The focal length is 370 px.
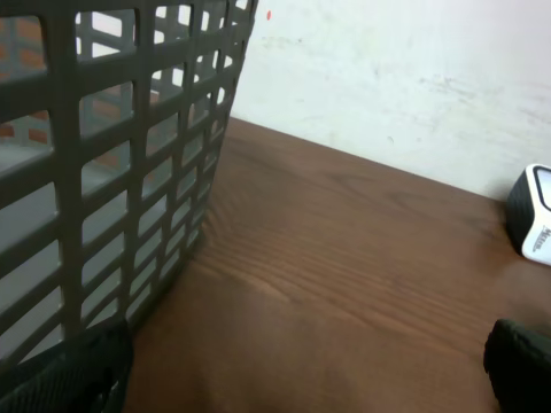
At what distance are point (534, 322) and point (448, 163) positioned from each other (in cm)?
28.5

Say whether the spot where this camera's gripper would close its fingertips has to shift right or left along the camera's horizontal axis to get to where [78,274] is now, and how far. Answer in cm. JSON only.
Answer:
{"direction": "left", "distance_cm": 8.3}

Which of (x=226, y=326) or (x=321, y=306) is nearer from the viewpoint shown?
(x=226, y=326)

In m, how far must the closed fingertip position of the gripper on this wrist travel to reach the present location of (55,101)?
0.091

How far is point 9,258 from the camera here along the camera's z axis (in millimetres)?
111

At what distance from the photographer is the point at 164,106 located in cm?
16.2

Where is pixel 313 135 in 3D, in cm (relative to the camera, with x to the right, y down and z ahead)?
(6.5, -11.6, 61.3)

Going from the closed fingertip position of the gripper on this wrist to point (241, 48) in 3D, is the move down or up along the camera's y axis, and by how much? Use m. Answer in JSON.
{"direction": "up", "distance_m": 0.132}

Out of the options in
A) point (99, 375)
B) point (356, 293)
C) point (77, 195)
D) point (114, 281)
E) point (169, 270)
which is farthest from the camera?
point (356, 293)

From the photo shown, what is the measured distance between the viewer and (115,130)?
13.5 centimetres

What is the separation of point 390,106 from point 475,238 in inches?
9.07

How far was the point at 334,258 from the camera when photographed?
15.03 inches

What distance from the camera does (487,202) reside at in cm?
55.8

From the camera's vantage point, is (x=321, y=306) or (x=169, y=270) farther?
(x=321, y=306)

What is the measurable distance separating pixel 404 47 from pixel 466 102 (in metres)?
0.121

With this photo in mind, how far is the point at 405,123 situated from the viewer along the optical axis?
0.559m

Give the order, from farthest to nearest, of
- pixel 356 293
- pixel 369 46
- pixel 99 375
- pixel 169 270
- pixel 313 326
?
pixel 369 46 → pixel 356 293 → pixel 313 326 → pixel 169 270 → pixel 99 375

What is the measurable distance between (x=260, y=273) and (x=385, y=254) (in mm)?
146

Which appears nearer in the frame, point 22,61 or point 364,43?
point 22,61

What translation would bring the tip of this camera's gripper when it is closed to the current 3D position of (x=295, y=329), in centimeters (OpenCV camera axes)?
(1.0, 6.6, 20.6)

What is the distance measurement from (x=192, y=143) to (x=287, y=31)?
0.401 m

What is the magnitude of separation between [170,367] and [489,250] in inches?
15.55

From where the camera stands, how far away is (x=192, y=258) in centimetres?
34.7

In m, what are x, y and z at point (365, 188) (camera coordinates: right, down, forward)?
(0.128, -0.025, 0.517)

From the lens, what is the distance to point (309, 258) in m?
0.375

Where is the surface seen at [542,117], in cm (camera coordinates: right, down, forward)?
(38.2, -12.8, 49.9)

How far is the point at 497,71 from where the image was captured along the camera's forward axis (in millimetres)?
490
